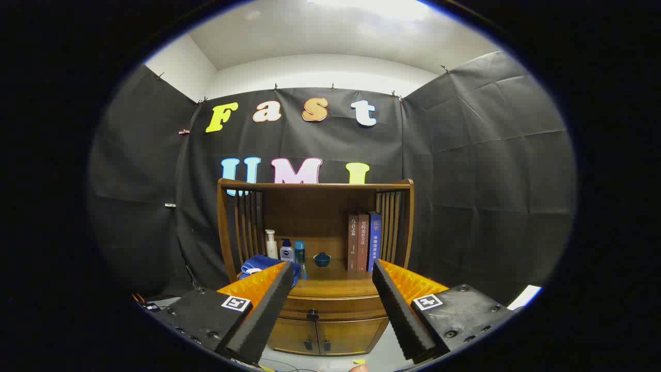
Please tell me the depth of the point at column 426, row 196 as seen from the camera. Tell me briefly.
About 101.6 cm from the camera.

Can you tell how far the point at column 291, row 68 is from the camera? Tell me briefly.
Around 124.4 cm.

Judge whether the blue cloth at column 258, row 264 lies more than 82 cm away from the camera. Answer yes or no.
No

Okay, the brown wooden cabinet at column 315, row 243 versus the countertop at column 335, row 287: which one's closer to the camera? Tell me briefly.
The countertop is nearer the lens.

What is the distance between the camera and the small blue-and-white bottle at column 287, row 251? Tell me briefly.
Somewhere near 64.8 cm.

From where this photo was taken, how far away is the point at column 461, row 124? Tell me briefly.
73.8 cm, roughly.

